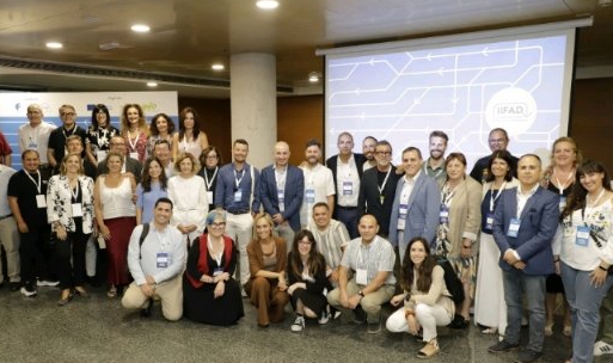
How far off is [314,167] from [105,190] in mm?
2198

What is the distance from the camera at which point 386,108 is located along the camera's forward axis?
6.69 metres

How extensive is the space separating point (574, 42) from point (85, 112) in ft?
22.3

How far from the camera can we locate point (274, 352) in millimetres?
3689

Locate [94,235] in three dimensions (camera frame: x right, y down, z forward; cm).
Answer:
(-227, 58, 497)

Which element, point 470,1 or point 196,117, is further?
point 196,117

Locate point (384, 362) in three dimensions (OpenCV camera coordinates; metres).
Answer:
(0.58, 1.36, 3.54)

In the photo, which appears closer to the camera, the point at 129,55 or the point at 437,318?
the point at 437,318

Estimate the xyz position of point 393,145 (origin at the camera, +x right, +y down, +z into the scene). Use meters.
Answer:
(1.22, -0.51, 6.68)

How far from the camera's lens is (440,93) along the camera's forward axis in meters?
6.26

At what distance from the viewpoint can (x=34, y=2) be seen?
4.43 metres

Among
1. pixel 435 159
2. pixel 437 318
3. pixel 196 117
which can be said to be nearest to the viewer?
pixel 437 318

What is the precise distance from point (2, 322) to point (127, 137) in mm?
2389

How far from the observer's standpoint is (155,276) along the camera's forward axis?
14.2 feet

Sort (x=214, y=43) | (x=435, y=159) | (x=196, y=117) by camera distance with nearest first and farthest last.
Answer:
(x=435, y=159)
(x=196, y=117)
(x=214, y=43)

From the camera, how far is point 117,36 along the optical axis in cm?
613

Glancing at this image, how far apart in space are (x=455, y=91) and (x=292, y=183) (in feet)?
8.80

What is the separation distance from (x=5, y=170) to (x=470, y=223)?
4.78m

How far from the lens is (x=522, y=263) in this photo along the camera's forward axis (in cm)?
345

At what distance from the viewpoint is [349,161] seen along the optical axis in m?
5.20

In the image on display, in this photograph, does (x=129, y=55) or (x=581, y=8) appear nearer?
(x=581, y=8)

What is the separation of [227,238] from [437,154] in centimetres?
211

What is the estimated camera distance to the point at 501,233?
362cm
